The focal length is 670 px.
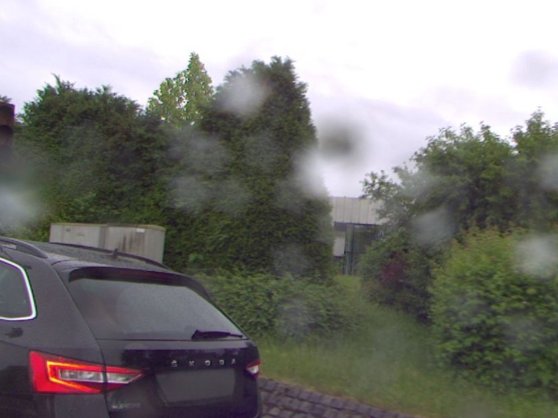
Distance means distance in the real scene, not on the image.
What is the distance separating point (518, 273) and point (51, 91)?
9.37 m

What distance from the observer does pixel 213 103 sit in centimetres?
1134

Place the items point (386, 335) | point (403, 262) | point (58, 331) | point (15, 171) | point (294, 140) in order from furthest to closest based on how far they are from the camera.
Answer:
point (403, 262) > point (15, 171) > point (294, 140) > point (386, 335) > point (58, 331)

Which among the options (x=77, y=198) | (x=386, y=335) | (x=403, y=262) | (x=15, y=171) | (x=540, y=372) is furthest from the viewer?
(x=403, y=262)

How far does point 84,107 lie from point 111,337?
30.9 feet

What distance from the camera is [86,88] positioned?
12.3m

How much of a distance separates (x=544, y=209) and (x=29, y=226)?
8821 millimetres

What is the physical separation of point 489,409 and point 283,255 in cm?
459

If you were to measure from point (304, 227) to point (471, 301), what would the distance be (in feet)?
10.9

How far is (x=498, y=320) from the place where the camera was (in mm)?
6883

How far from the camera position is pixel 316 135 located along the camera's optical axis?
10.8 metres

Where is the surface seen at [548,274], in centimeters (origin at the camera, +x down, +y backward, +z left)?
(68, -705, -297)

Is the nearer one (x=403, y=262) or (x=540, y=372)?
(x=540, y=372)

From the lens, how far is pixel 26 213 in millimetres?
12073

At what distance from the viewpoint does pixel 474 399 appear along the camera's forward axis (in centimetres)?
600

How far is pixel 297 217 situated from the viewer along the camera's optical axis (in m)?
9.86

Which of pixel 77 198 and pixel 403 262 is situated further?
pixel 403 262

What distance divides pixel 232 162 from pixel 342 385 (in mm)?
4900

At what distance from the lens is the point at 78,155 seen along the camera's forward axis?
38.9 ft

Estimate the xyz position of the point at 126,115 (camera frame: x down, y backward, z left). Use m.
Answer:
(-1.52, -12.12, 2.57)

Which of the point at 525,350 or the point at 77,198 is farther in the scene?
the point at 77,198

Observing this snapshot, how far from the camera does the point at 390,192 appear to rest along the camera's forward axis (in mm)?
15526

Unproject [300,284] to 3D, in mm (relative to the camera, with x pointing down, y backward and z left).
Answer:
(1025, -9347, -318)
